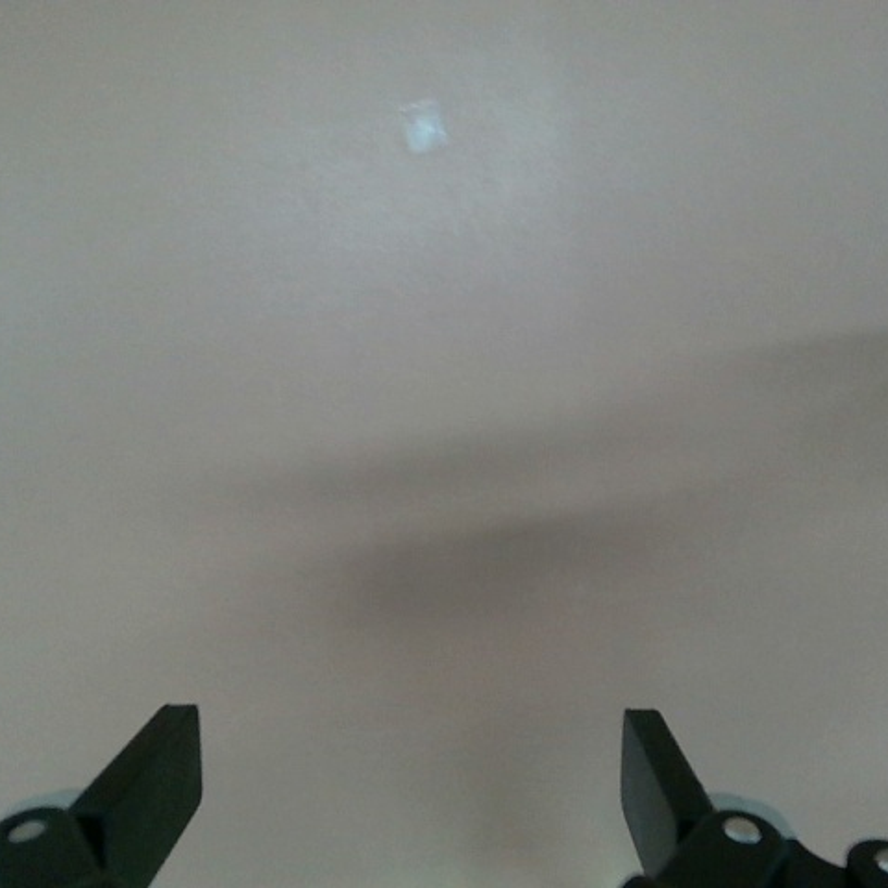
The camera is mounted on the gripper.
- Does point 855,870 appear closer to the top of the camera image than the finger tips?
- No.
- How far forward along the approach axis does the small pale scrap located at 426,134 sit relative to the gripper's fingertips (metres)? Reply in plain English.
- Moving straight along its axis, the tool tip reaches the level of the small pale scrap located at 426,134 after 0.330 m.
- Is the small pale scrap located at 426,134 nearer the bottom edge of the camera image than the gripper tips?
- No.
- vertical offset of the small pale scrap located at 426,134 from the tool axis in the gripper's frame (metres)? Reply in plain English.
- In the eye-in-hand camera, the up/down gap between the gripper's aim and the small pale scrap located at 426,134 is 0.244 m up.
